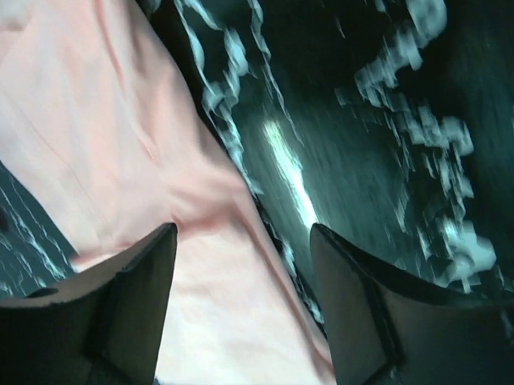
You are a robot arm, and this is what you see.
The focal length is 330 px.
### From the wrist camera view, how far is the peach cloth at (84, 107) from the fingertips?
19.3 cm.

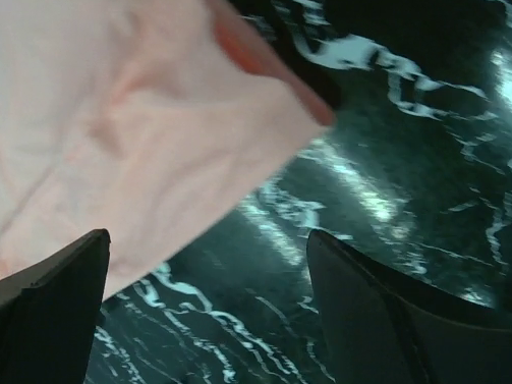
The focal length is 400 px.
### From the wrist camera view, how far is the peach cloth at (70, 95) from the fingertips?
17.0 cm.

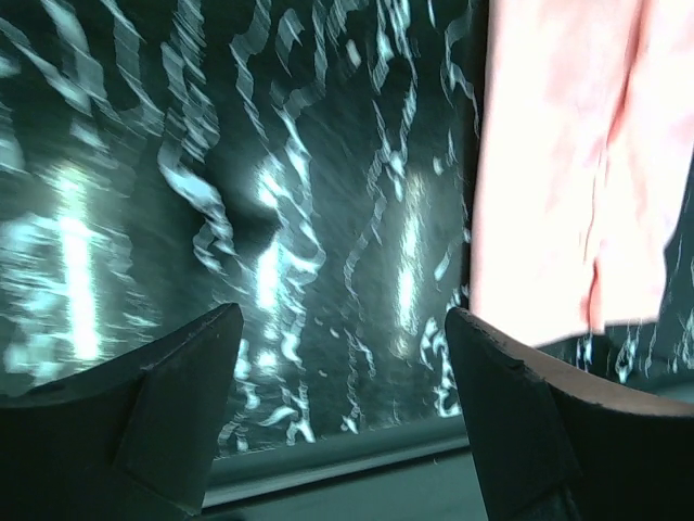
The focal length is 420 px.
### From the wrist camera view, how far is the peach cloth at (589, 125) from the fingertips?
28.3 cm.

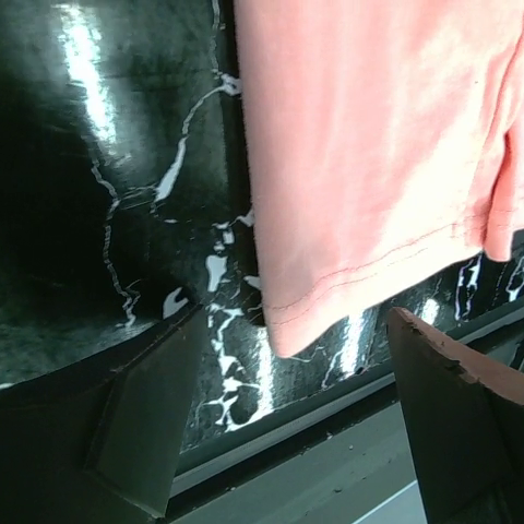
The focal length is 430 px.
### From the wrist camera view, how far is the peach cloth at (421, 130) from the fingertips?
8.5 cm.

